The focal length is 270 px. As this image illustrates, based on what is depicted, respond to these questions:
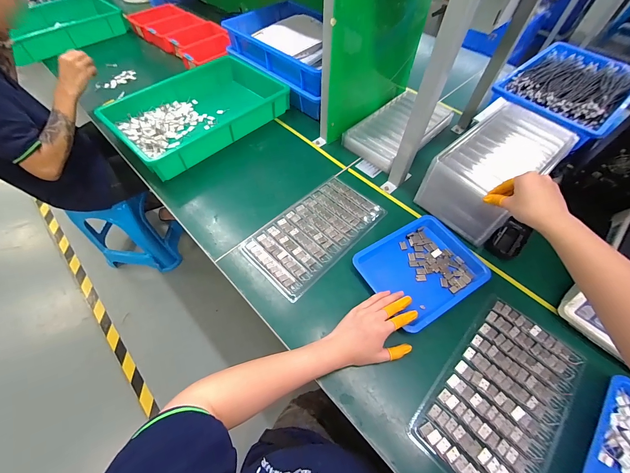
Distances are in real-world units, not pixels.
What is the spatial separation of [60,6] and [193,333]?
1.450 m

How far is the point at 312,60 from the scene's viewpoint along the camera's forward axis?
2.480 ft

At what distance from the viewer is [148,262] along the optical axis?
129.8 cm

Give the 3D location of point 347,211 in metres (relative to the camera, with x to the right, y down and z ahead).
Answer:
(0.073, -0.055, 0.606)

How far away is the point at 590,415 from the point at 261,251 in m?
0.590

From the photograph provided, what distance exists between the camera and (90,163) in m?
0.933

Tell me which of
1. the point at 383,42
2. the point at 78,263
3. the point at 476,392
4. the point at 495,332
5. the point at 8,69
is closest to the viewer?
the point at 476,392

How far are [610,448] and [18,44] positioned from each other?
70.46 inches

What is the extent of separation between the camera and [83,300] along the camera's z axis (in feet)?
4.144

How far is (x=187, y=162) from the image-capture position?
2.173 feet

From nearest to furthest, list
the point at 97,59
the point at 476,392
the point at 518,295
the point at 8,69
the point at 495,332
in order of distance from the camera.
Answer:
the point at 476,392, the point at 495,332, the point at 518,295, the point at 8,69, the point at 97,59

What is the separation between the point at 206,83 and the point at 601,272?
1.006m

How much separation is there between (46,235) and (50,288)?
1.056 feet

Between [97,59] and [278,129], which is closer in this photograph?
[278,129]

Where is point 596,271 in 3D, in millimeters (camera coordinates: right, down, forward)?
(314, 39, 300)

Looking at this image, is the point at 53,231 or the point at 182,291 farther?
the point at 53,231

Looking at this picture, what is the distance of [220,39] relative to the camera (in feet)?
3.249

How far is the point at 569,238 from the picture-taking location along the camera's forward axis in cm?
33.3

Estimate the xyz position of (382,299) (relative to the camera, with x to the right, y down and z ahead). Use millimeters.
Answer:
(115, 107, 460)

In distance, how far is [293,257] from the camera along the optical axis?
0.539 m

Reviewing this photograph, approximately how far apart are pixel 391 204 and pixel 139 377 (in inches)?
47.48

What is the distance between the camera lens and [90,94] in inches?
34.69
